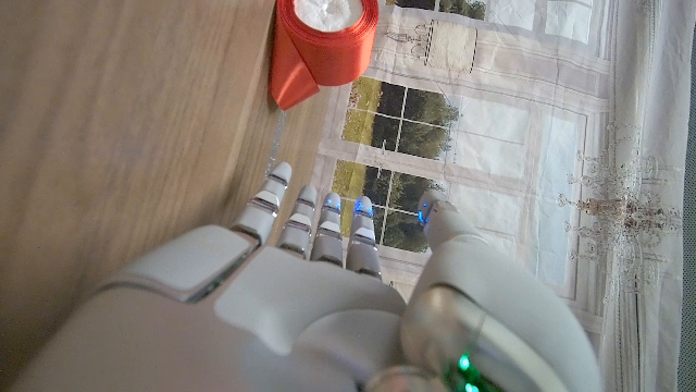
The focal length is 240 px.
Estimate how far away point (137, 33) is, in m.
0.094
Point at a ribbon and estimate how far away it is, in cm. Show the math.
Pixel: (320, 58)
Opposite edges: (273, 54), (370, 54)
Span in the image = 370 - 273 = 97 px
Real span ~ 8.5 cm
Distance from the camera = focal length * real span / span in the image = 240 * 8.5 / 97 = 21.0 cm
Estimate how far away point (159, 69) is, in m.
0.106
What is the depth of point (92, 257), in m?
0.094
